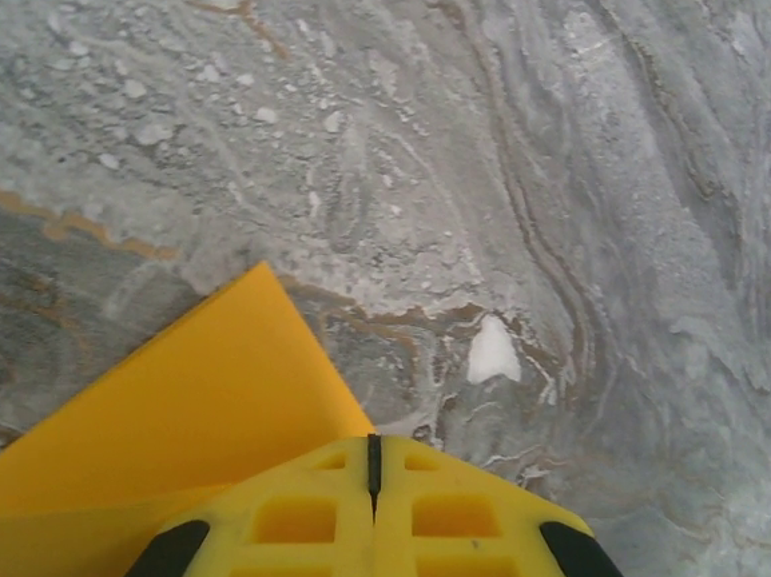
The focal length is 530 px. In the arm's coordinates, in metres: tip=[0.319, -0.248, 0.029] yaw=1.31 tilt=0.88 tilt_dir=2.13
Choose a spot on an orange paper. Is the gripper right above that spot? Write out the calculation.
Orange paper: pixel (186, 426)
Spot straight below the gripper: (326, 456)
Error right in the picture ≈ -0.030 m
Error up in the picture ≈ 0.008 m
Picture right, in the arm's axes = (cos(yaw), sin(yaw)) = (cos(1.31), sin(1.31)) = (0.258, 0.966)
Picture up, in the arm's axes = (-sin(yaw), cos(yaw)) = (-0.966, 0.258)
Move = error right · picture right + error up · picture up = -0.030 · (0.258, 0.966) + 0.008 · (-0.966, 0.258) = (-0.015, -0.027) m
Goal = tip + move = (0.319, -0.248) + (-0.015, -0.027) = (0.304, -0.275) m
Distance to move = √((-0.015)² + (-0.027)²) = 0.031 m
Lined up (within 0.02 m)? 0.031 ≥ 0.02, so no
